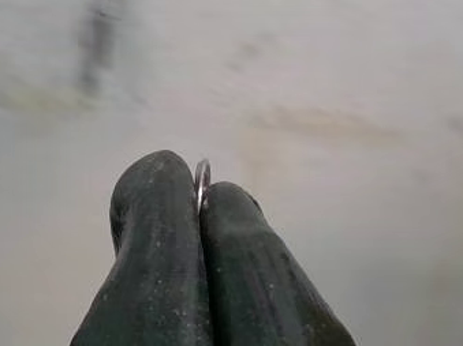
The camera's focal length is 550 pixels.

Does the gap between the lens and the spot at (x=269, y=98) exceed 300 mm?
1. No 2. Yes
2
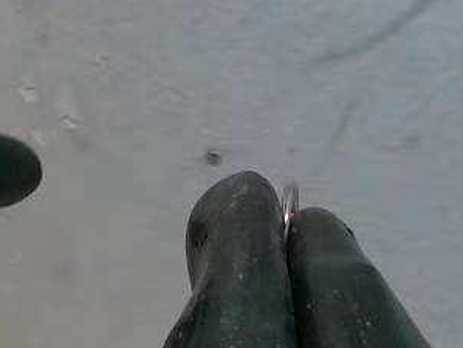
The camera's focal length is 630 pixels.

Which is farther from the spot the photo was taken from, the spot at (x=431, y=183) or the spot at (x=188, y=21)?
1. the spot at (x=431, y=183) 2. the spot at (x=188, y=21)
2
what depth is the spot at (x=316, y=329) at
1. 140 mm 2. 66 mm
2
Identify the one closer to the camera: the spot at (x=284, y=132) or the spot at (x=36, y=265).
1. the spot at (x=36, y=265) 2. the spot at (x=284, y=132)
2
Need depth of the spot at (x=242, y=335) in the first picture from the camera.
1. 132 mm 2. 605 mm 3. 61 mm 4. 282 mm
3
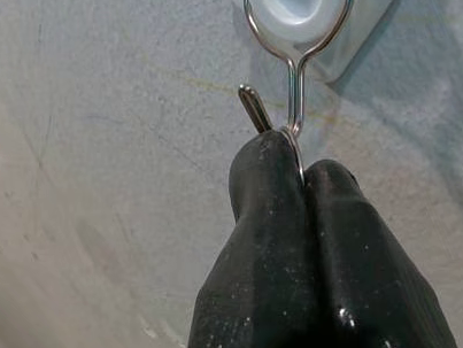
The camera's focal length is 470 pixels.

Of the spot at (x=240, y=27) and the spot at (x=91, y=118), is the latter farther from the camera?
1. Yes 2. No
1
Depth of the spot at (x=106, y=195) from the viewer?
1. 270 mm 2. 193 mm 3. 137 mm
1
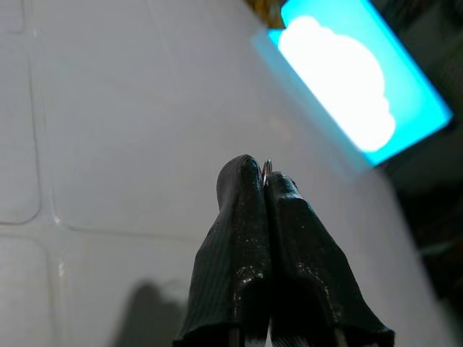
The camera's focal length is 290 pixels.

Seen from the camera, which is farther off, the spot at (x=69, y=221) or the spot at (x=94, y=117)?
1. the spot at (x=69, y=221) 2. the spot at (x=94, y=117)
2
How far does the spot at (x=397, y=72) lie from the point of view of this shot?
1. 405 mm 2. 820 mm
2
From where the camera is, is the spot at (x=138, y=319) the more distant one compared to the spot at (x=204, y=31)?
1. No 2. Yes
1
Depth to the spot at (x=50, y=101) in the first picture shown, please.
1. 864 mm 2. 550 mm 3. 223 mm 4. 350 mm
2
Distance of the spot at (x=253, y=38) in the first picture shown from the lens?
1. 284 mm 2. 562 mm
2
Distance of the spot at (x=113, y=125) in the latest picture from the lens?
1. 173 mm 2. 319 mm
1
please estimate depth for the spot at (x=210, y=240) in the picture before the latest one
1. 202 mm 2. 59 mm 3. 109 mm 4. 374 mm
1
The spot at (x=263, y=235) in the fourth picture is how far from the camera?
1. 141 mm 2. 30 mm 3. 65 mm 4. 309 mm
3
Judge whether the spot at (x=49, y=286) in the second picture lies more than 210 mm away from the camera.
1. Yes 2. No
1
